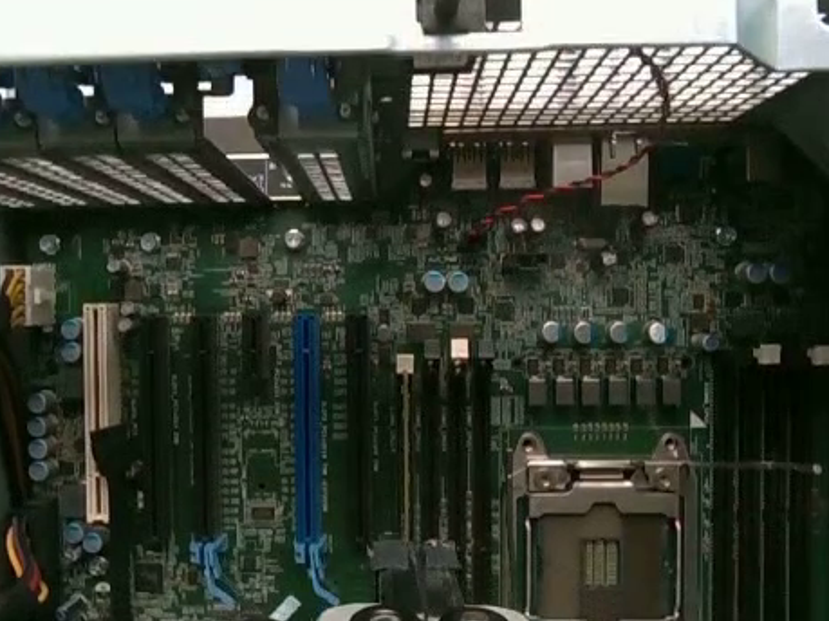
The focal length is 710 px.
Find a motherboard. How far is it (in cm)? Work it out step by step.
Location: (340, 389)
Edge pixels: (29, 410), (810, 418)
Apparent span = sqrt((810 - 29)**2 + (418 - 410)**2) = 781 px
Physical span ~ 30.9 cm
Depth = focal length * physical span / apparent span = 710 * 30.9 / 781 = 28.1 cm
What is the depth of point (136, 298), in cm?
28.6
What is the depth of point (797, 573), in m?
0.278
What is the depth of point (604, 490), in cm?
27.7
